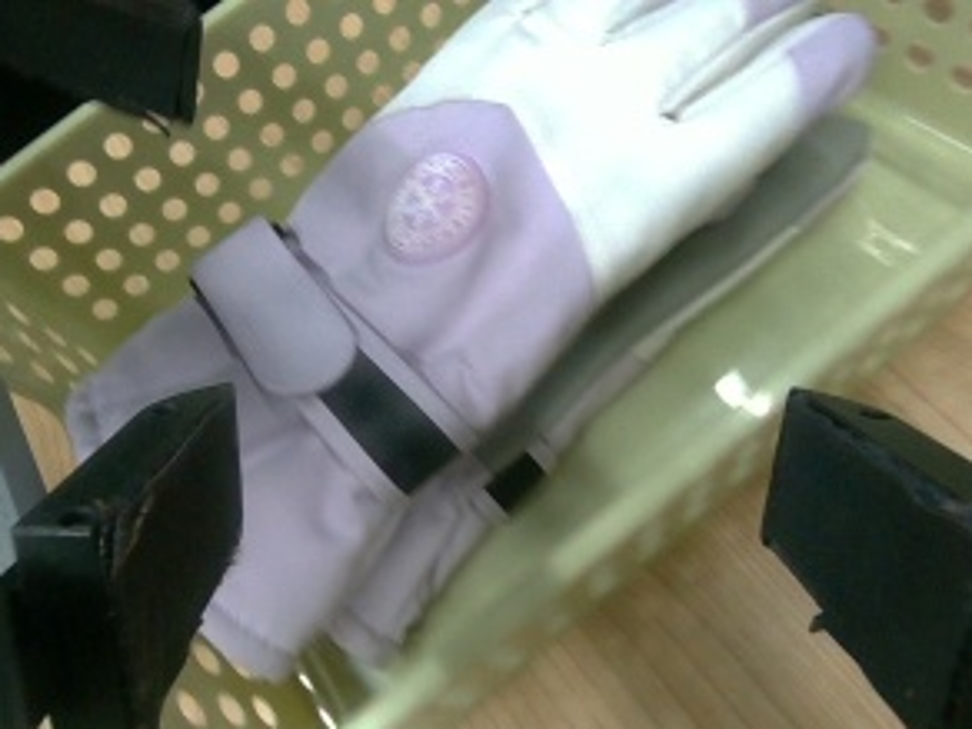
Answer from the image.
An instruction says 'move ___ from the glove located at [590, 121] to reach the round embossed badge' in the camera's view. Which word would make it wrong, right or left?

right

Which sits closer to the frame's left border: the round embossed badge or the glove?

the round embossed badge

